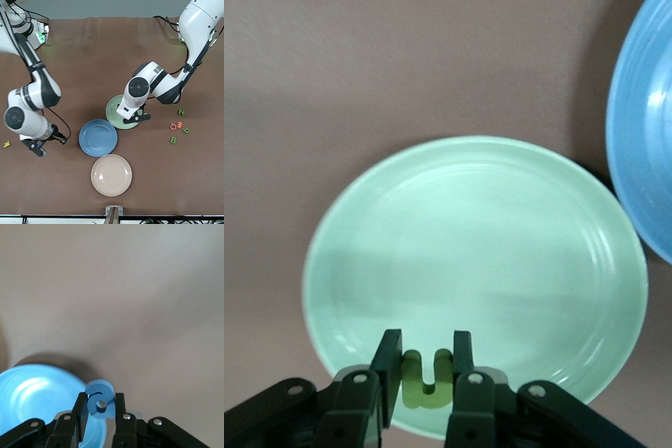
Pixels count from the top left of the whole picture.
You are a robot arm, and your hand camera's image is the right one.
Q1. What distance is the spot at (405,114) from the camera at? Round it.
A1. 21 centimetres from the camera.

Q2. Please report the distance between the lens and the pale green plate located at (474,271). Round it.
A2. The pale green plate located at (474,271) sits about 23 centimetres away.

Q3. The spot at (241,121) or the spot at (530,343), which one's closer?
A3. The spot at (241,121), it seems.

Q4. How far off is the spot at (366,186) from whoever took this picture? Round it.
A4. That's 19 centimetres.

